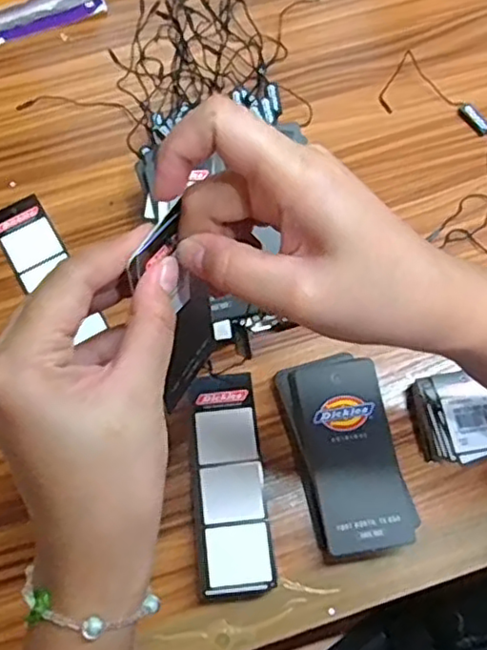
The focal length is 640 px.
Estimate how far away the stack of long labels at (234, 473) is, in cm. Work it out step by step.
Edge pixels: (219, 375), (240, 599)
True size ~ 13.2 cm
Size in pixels = sqrt((240 - 219)**2 + (599 - 375)**2) = 225 px
Distance from the camera = focal length * true size / size in pixels = 640 * 13.2 / 225 = 37.5 cm
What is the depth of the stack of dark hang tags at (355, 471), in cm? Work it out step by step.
Edge pixels: (319, 359), (375, 553)
True size ~ 12.1 cm
Size in pixels = sqrt((375 - 319)**2 + (553 - 359)**2) = 202 px
Distance from the camera = focal length * true size / size in pixels = 640 * 12.1 / 202 = 38.3 cm
